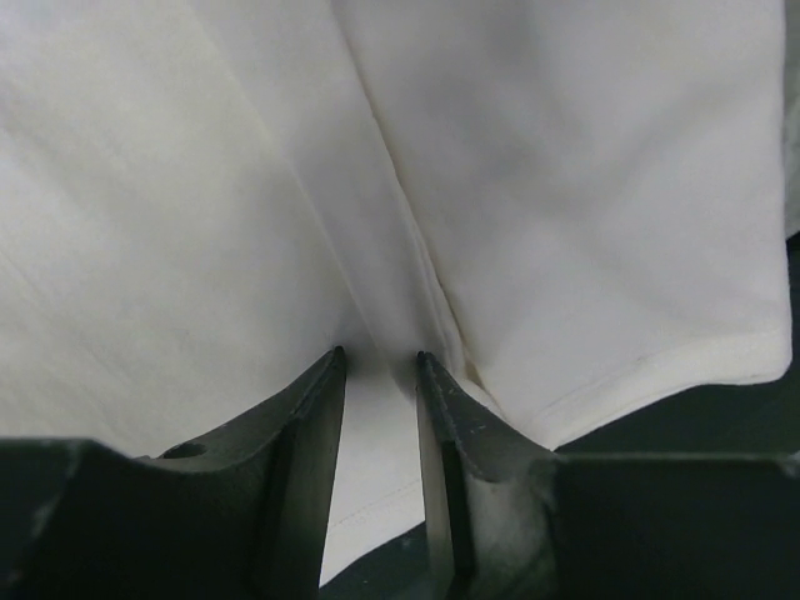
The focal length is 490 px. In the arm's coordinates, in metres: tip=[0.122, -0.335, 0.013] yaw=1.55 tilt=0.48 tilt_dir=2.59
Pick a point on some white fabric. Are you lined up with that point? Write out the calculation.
White fabric: at (529, 190)
Where the gripper would land: (377, 357)
Error right in the picture ~ 0.042 m
Error up in the picture ~ 0.051 m
Picture right, in the arm's axes = (cos(yaw), sin(yaw)) = (cos(1.55), sin(1.55)) = (0.021, 1.000)
Picture up, in the arm's axes = (-sin(yaw), cos(yaw)) = (-1.000, 0.021)
Move = error right * picture right + error up * picture up = 0.042 * (0.021, 1.000) + 0.051 * (-1.000, 0.021) = (-0.050, 0.043) m
Target = tip + move = (0.122, -0.335) + (-0.050, 0.043) = (0.072, -0.292) m
Length of the move = sqrt((-0.050)**2 + 0.043**2) = 0.066 m
Lined up (within 0.02 m)? 0.066 >= 0.02, so no
